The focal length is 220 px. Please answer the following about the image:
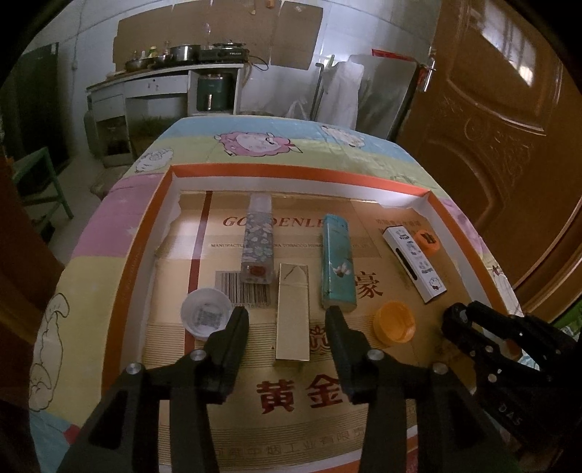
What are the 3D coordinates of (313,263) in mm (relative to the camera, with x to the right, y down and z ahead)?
(19, 7, 167)

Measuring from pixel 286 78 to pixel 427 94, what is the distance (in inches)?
49.56

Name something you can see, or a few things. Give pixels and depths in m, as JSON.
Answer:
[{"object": "matte gold box", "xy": [293, 313], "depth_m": 0.119}, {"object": "shallow cardboard tray", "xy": [160, 226], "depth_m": 0.159}]

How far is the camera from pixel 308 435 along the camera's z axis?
0.091 meters

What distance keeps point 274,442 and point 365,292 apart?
0.119 metres

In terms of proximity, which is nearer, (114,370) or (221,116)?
(114,370)

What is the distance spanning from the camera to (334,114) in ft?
3.704

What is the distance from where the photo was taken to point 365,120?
4.249 feet

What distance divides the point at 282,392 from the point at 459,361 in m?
0.147

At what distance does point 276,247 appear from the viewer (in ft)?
0.564

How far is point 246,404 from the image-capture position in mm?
99

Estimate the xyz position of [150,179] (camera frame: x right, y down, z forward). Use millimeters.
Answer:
(-160, -86, 212)

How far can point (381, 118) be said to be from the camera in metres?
1.129

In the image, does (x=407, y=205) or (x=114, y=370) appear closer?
(x=114, y=370)

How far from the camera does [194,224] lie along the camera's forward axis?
0.175m

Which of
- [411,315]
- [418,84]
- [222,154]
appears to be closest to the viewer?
[411,315]

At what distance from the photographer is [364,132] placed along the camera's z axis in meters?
1.322

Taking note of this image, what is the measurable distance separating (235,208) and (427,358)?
7.98 inches
